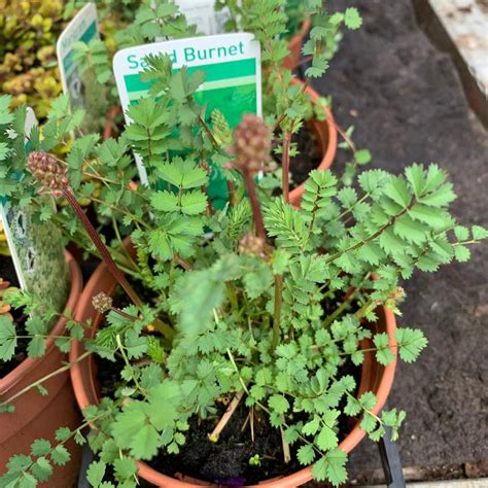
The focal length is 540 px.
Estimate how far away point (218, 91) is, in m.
0.240
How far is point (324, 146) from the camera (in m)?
0.333
